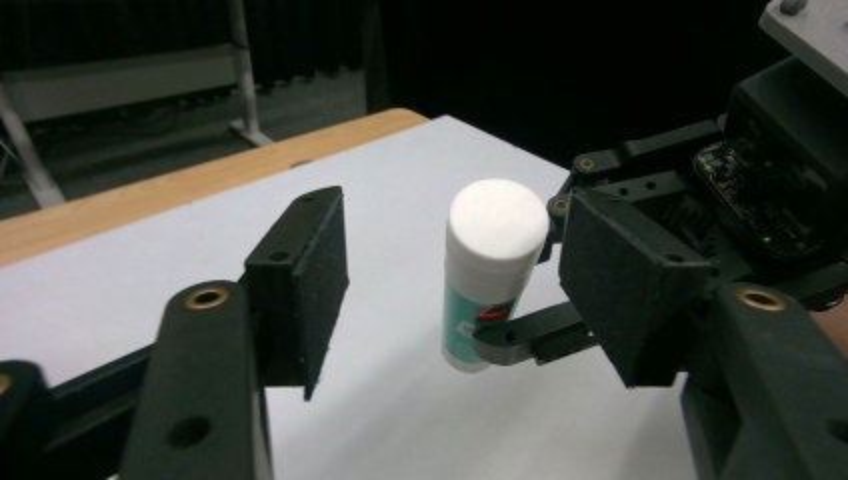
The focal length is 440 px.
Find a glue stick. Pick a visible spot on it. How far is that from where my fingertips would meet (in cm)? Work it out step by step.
Where the fingertips would meet: pixel (462, 248), depth ≈ 11.2 cm
Glue stick: pixel (499, 213), depth ≈ 11.1 cm
Forward = object depth - fingertip depth = 11.1 - 11.2 = -0.1 cm
Right of the fingertips ≈ 0.9 cm
Down from the fingertips ≈ -0.9 cm
Straight-line distance = √(forward² + right² + down²) = √((-0.1)² + 0.9² + (-0.9)²) = 1.3 cm
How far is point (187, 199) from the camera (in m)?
0.467
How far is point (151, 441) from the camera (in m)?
0.048
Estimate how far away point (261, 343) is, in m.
0.077
